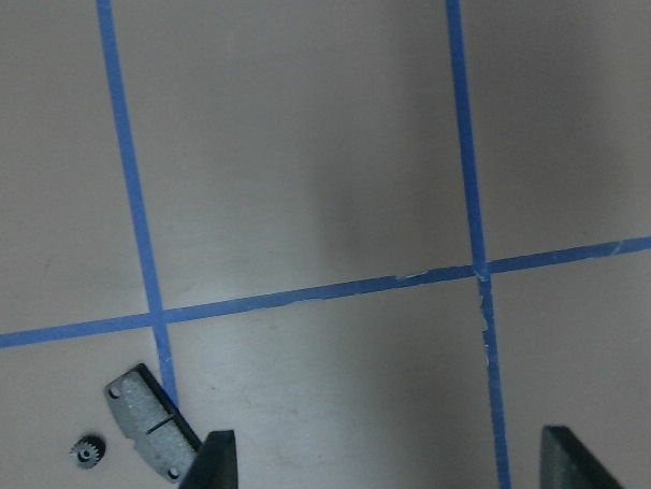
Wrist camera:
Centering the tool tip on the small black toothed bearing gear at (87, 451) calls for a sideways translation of 0.206 m left.
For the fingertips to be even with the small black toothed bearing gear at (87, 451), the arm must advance 0.196 m.
